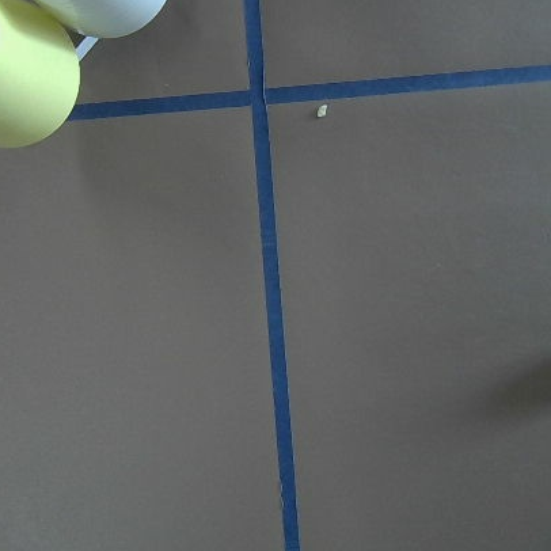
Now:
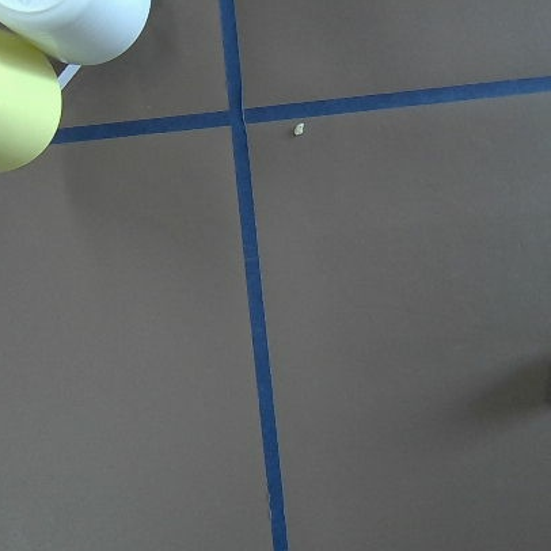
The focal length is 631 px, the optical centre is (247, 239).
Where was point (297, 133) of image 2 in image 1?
[320, 115]
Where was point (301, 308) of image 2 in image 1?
[319, 296]
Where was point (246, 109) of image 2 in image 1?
[267, 89]
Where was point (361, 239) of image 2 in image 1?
[383, 226]
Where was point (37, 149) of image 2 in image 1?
[54, 124]
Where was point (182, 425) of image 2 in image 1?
[194, 412]
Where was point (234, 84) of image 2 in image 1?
[255, 63]
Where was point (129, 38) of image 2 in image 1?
[153, 10]
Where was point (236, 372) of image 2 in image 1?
[251, 359]
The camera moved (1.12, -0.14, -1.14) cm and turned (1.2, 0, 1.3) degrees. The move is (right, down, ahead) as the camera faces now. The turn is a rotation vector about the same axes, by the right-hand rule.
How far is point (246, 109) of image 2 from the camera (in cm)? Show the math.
Same point in image 1: (267, 89)
Lens distortion: small
With the camera's turn undone = (267, 89) rotated by (-1.2, 0, -1.3) degrees = (264, 102)
Disparity in x = 264 − 246 = 18 px
Pixels from centre = 264 − 247 = 17 px
Depth = (focal length × move right − pixels from centre × move ahead) / disparity = (631 × 1.12 − 17 × (-1.14)) / 18 = (706.72 − (-19.38)) / 18 = 726.1 / 18 = 40.3 cm
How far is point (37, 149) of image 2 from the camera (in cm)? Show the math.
Same point in image 1: (54, 124)
Lens distortion: small
With the camera's turn undone = (54, 124) rotated by (-1.2, 0, -1.3) degrees = (52, 142)
Disparity in x = 52 − 37 = 15 px
Pixels from centre = 52 − 247 = -195 px
Depth = (focal length × move right − pixels from centre × move ahead) / disparity = (631 × 1.12 − (-195) × (-1.14)) / 15 = (706.72 − 222.3) / 15 = 484.42 / 15 = 32.3 cm
